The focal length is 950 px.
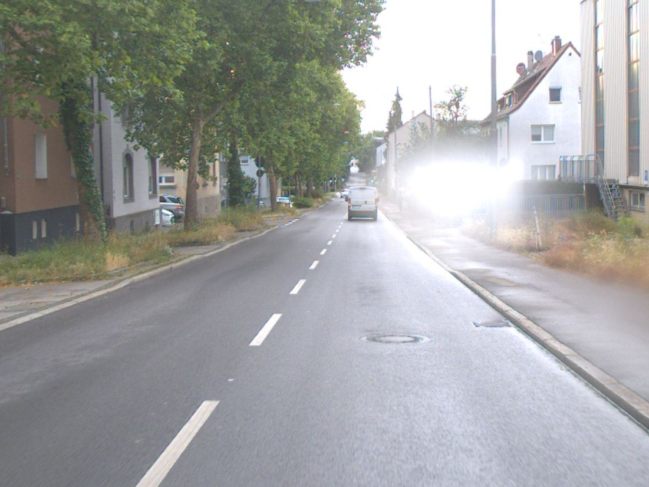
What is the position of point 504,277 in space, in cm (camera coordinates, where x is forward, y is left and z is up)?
(1840, -352, -63)

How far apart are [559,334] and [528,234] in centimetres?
1744

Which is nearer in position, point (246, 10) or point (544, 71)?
point (246, 10)

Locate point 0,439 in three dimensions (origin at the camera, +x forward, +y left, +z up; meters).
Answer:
(6.62, 2.18, -1.26)

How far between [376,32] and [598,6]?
38.9ft

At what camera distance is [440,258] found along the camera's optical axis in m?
26.0

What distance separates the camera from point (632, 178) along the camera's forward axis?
134ft

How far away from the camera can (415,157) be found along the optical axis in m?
77.6

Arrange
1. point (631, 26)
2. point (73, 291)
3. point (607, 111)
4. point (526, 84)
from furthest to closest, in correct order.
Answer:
1. point (526, 84)
2. point (607, 111)
3. point (631, 26)
4. point (73, 291)

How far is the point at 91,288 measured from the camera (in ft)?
57.3

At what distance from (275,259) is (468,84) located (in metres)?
47.2

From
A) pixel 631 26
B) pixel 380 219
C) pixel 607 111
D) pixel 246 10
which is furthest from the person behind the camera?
pixel 380 219

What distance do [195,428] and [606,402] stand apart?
3201mm

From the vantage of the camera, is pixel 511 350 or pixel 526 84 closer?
pixel 511 350

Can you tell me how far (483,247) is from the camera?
96.2ft

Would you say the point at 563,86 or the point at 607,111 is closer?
the point at 607,111

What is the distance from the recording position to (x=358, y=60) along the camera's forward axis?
53153mm

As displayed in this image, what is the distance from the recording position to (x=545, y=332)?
10846mm

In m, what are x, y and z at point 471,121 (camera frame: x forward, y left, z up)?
(70.44, -11.04, 8.66)

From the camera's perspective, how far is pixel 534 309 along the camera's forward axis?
1306cm

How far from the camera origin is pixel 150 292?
55.7ft

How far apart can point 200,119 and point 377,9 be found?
51.2 feet

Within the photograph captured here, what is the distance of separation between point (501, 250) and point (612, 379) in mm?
20220
